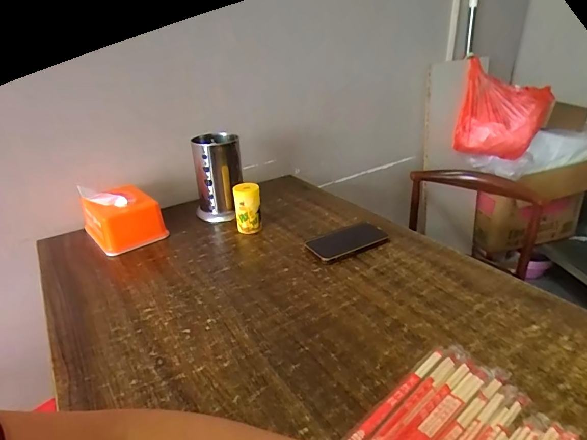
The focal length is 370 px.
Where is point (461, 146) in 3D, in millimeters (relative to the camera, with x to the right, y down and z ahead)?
(580, -254, 1288)

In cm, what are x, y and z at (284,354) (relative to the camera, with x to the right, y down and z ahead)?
(-1.1, 15.8, 43.8)

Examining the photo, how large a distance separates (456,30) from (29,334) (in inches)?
54.74

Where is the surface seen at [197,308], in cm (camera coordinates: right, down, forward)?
(-13.2, 12.3, 51.4)

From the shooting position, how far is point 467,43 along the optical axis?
121.3 centimetres

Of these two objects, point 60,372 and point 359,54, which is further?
point 359,54

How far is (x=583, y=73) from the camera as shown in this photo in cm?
157.8

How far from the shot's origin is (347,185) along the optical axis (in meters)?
1.168

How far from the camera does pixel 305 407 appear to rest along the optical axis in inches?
14.86

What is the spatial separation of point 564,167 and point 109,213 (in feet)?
4.799

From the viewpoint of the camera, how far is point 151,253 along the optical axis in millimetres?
642

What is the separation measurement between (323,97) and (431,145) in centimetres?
47.5

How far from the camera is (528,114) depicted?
1166mm

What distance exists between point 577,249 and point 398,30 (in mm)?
1214

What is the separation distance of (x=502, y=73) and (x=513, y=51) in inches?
3.38

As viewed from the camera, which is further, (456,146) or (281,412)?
(456,146)

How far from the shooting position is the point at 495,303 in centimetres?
50.6

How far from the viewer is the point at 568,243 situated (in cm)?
154.1

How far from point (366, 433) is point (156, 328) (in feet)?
0.936

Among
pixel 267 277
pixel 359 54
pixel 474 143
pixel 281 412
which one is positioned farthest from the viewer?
pixel 474 143

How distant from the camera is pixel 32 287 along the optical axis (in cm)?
68.9

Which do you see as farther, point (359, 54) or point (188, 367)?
point (359, 54)

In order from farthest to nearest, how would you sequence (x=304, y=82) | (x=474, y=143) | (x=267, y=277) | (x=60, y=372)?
(x=474, y=143) → (x=304, y=82) → (x=267, y=277) → (x=60, y=372)
